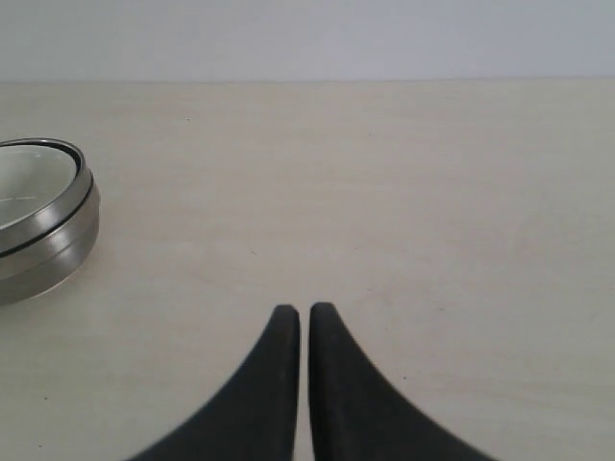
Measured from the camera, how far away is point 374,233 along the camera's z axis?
1.314 feet

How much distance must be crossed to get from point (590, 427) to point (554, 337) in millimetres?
60

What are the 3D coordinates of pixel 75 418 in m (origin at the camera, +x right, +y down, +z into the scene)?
(-0.137, 0.123, 0.284)

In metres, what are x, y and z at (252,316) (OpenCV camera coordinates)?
(-0.038, 0.075, 0.337)

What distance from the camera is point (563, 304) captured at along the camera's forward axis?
1.084ft

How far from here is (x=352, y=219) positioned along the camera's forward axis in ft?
1.373

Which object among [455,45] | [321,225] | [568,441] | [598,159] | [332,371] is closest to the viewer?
[332,371]

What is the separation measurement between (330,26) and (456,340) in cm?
44.6

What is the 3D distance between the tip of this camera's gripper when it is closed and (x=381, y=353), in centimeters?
20.3

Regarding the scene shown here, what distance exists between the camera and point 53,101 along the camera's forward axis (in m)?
0.661

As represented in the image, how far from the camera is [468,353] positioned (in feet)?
0.997

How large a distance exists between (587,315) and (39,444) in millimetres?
350

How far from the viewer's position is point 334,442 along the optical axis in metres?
0.065

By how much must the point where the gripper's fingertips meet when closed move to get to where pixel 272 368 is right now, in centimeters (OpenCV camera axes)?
(-0.6, -0.4, -3.5)

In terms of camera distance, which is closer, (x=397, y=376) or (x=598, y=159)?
(x=397, y=376)

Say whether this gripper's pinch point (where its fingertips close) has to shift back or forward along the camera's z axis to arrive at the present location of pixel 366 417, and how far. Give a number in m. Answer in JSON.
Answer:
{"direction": "back", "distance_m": 0.050}

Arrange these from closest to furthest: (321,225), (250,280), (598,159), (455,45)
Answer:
(250,280) < (321,225) < (598,159) < (455,45)

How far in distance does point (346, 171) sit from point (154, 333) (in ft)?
0.803

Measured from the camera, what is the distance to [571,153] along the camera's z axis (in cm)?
48.3

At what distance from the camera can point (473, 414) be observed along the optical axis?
0.894 feet

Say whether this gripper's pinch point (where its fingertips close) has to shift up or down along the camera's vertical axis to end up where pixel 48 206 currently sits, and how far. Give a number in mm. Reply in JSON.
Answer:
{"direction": "up", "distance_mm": 35}

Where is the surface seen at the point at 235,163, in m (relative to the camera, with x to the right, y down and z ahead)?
(-0.075, -0.050, 0.504)

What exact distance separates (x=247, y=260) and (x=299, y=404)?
28.8 cm

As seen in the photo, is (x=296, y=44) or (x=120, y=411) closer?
(x=120, y=411)

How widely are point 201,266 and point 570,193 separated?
330 millimetres

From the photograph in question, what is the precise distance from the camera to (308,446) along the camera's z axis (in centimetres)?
26.4

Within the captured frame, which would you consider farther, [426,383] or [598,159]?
[598,159]
